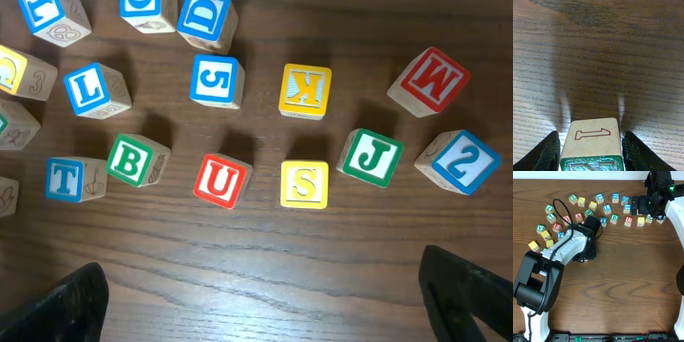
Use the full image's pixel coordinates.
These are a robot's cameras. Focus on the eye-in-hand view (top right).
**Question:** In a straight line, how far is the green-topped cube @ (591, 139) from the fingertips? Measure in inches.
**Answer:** 0.6

